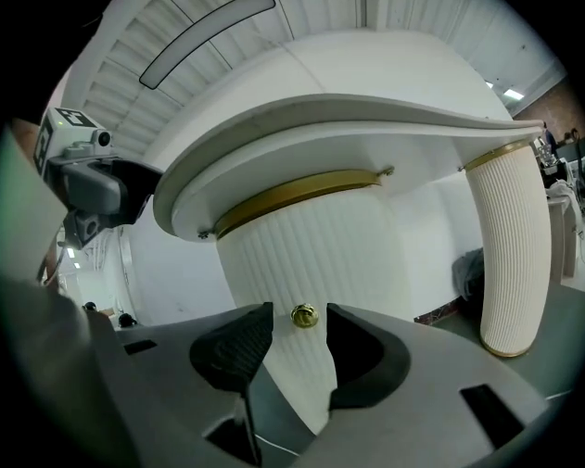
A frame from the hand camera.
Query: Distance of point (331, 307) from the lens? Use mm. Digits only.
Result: 97
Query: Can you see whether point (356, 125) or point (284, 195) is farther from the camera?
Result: point (284, 195)
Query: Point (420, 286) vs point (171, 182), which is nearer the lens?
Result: point (171, 182)
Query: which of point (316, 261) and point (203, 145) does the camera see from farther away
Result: point (316, 261)
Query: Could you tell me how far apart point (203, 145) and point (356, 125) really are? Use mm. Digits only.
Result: 124
